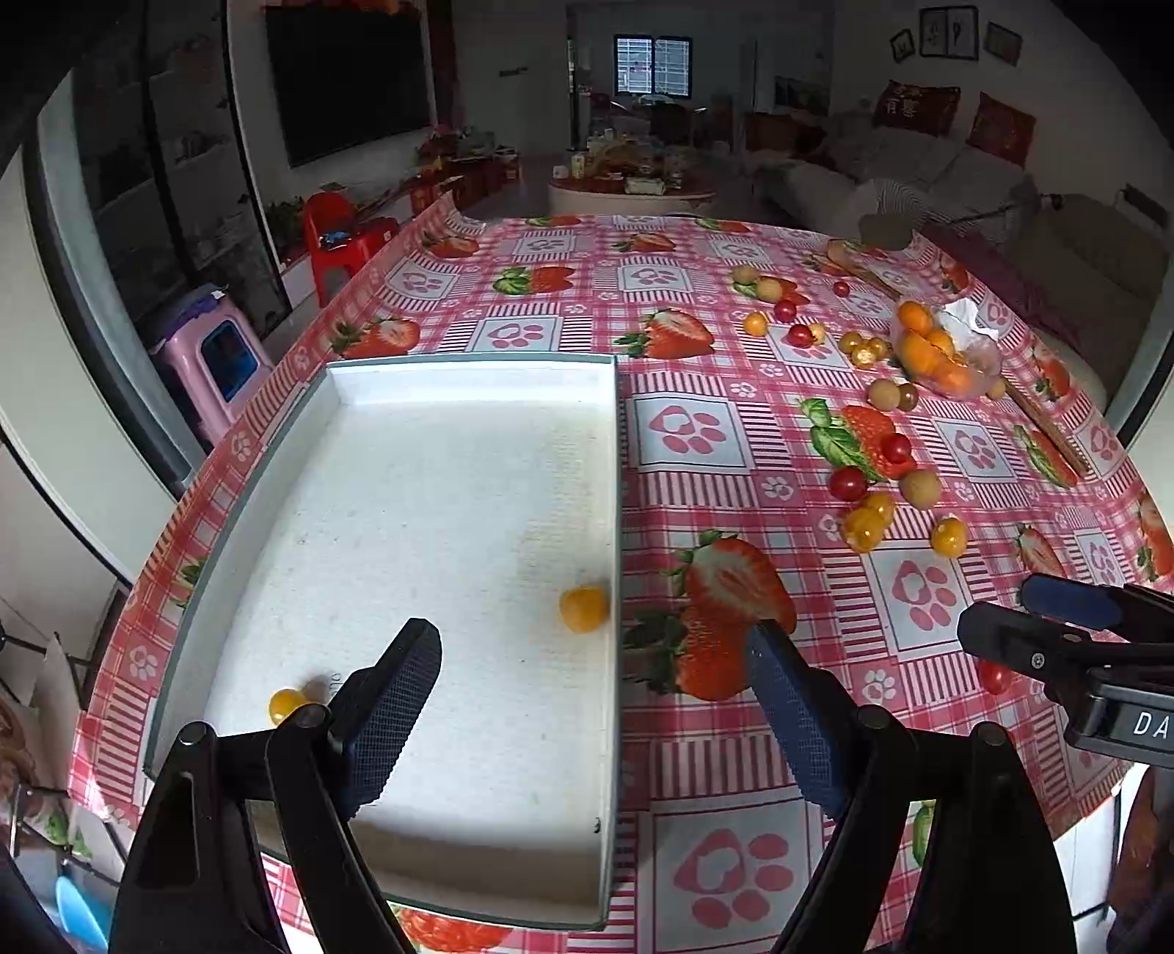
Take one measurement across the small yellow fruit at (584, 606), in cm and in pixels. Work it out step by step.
True size ≈ 1.9 cm
Edges: (578, 587), (592, 630)
Size in the image = √((592 - 578)² + (630 - 587)²) = 45 px
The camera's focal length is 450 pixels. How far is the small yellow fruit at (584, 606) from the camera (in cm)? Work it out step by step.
Depth = focal length · true size / size in the image = 450 · 1.9 / 45 = 19.0 cm
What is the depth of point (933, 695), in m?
0.160
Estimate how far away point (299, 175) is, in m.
1.526
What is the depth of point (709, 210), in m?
1.580
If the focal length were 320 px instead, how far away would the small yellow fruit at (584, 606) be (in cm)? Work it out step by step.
Depth = focal length · true size / size in the image = 320 · 1.9 / 45 = 13.5 cm
